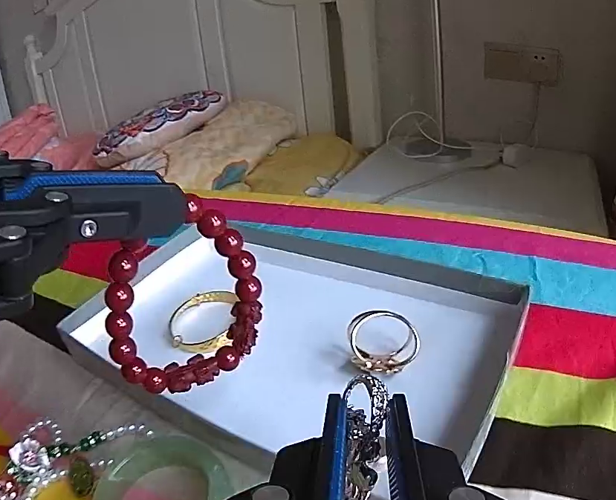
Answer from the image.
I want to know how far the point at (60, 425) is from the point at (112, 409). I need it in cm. 4.3 centimetres
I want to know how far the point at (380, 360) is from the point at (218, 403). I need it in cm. 10.2 centimetres
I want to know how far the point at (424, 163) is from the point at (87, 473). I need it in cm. 88.6 centimetres
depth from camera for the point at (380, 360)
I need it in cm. 26.6 centimetres
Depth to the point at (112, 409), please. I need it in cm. 27.4 centimetres
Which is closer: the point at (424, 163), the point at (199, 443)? the point at (199, 443)
